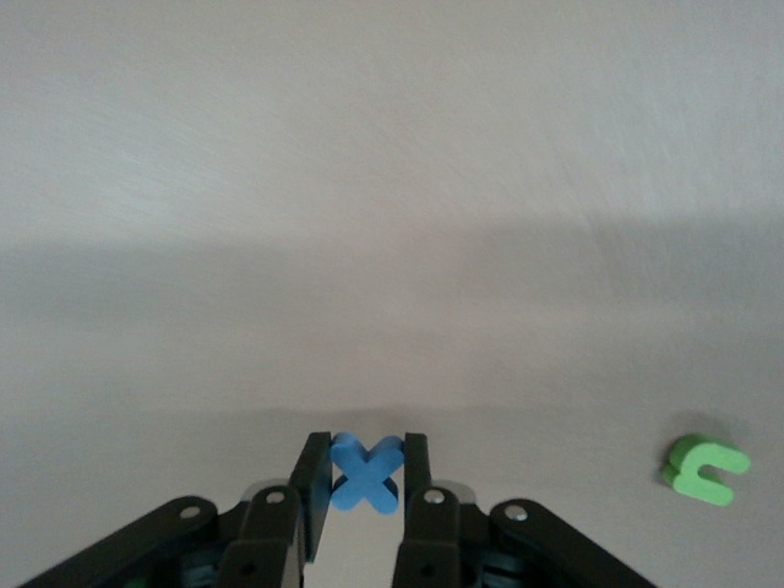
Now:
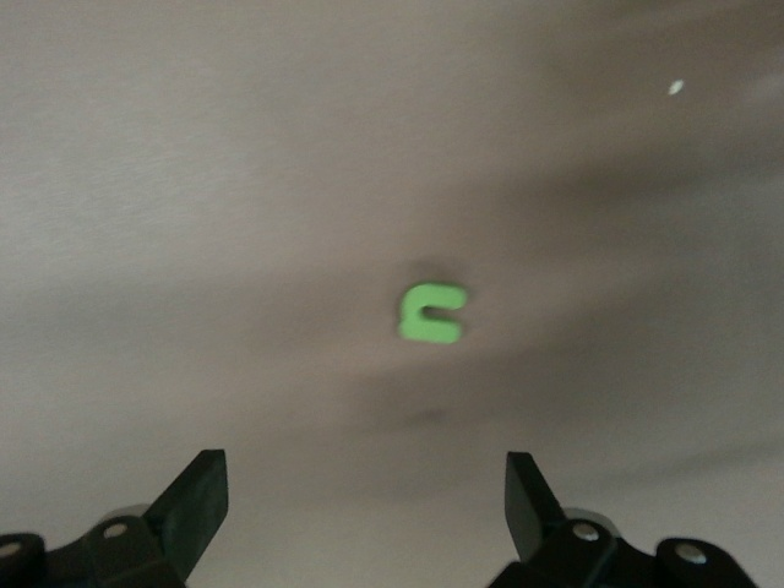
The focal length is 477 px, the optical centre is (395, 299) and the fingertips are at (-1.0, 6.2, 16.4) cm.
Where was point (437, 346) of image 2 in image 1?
[707, 505]
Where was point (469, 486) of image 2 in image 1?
out of view
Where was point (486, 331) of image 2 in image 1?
[757, 498]
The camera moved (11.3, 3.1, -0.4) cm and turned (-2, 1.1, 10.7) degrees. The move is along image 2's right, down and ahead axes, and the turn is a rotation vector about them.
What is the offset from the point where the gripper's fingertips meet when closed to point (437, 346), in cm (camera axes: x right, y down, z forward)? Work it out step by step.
Same point in image 1: (707, 505)
Lens distortion: small
With the camera's turn undone = (707, 505) rotated by (2, -1.1, -10.7) degrees = (721, 424)
Shift in x = 721 - 437 = 284 px
Pixels from centre = 721 - 395 = 326 px
Depth = (focal length * move right - pixels from centre * move ahead) / shift = (477 * 11.3 - 326 * (-0.4)) / 284 = (5390.1 - (-130.4)) / 284 = 5520.5 / 284 = 19.4 cm
Right of the camera = (x - centre x) * depth / focal length = (437 - 395) * 19.4 / 477 = 1.7 cm
Down from the camera = (y - centre y) * depth / focal length = (346 - 299) * 19.4 / 477 = 1.9 cm
Offset = (right, down, depth) - fingertips = (1.7, 1.9, 19.4) - (-1.0, 6.2, 16.4) = (2.7, -4.3, 3.0) cm
Between the fingers? no
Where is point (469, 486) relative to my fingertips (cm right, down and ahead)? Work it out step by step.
Same point in image 1: out of view, so can't triangulate
Estimated depth ~ 21.4 cm
Right of the camera = (x - centre x) * depth / focal length = (469 - 395) * 21.4 / 477 = 3.3 cm
Down from the camera = (y - centre y) * depth / focal length = (486 - 299) * 21.4 / 477 = 8.4 cm
Offset = (right, down, depth) - fingertips = (3.3, 8.4, 21.4) - (-1.0, 6.2, 16.4) = (4.3, 2.2, 5.0) cm
Between the fingers? no
